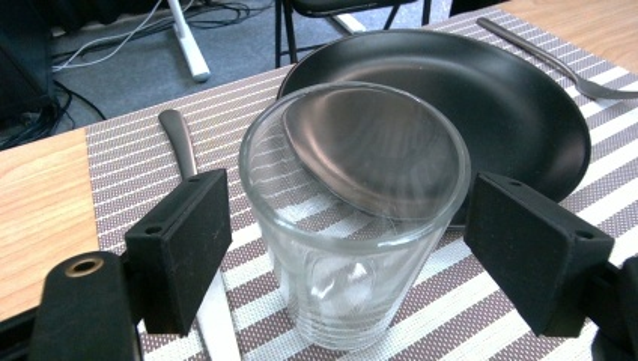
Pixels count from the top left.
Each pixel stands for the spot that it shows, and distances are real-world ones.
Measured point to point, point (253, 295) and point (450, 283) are 108 mm apart.
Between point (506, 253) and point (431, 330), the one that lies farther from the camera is point (431, 330).
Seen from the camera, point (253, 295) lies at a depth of 176 mm.
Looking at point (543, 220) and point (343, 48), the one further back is point (343, 48).
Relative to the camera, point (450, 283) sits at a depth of 178 mm.
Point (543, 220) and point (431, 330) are 113 mm apart.
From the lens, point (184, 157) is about 232 mm away.
